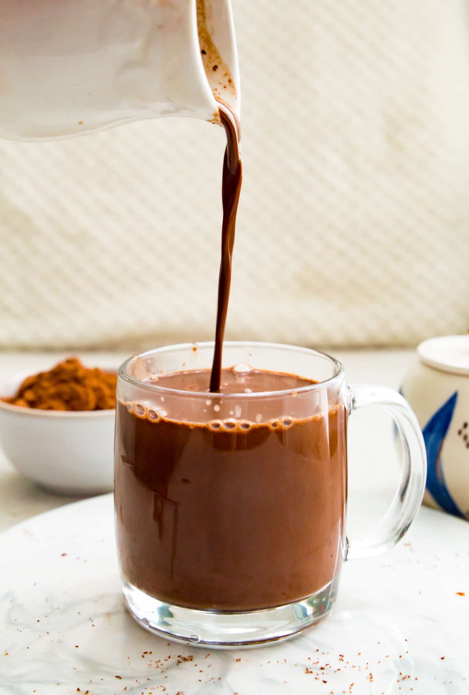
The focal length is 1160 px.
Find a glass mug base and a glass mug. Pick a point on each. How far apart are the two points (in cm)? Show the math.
Glass mug base: at (228, 623), depth: about 41.2 cm
Glass mug: at (243, 494), depth: about 40.5 cm
Gap in the image plane: about 4.7 cm
Depth gap = 41.2 - 40.5 = 0.7 cm
Total distance = sqrt(gap in the image plane^2 + depth gap^2) = sqrt(4.7^2 + 0.7^2) = 4.8 cm
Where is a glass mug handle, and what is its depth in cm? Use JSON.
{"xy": [408, 473], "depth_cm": 44.9}
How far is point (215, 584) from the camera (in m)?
0.410
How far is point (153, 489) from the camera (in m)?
0.414
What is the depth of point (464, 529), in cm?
50.0
